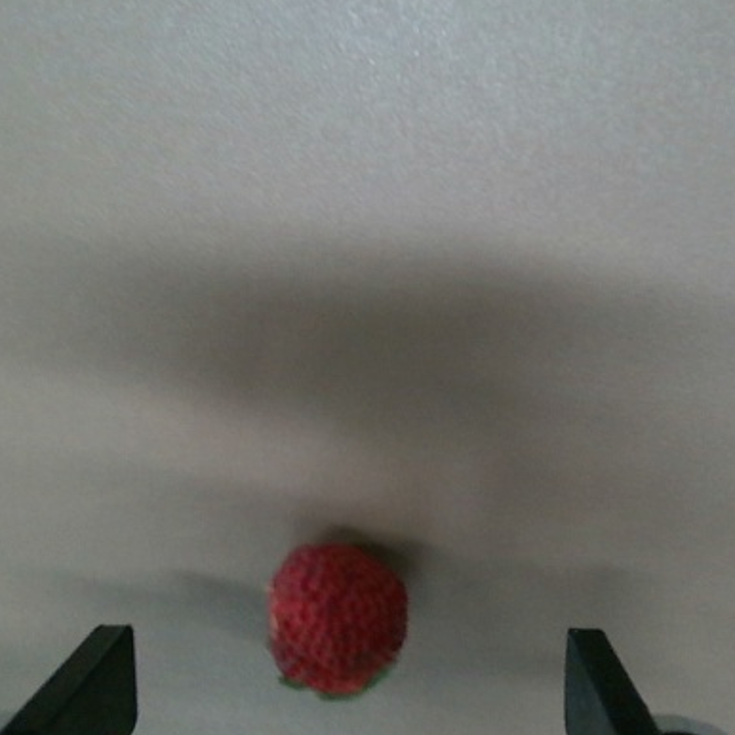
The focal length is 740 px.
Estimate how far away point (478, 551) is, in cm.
17.3
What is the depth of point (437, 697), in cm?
18.4
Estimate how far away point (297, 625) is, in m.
0.154
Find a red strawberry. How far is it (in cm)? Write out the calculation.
Location: (339, 604)
Edge pixels: (337, 545), (337, 694)
Size in the image = 694 − 545 = 149 px
True size ≈ 3.1 cm
Depth = focal length × true size ÷ size in the image = 740 × 3.1 ÷ 149 = 15.4 cm
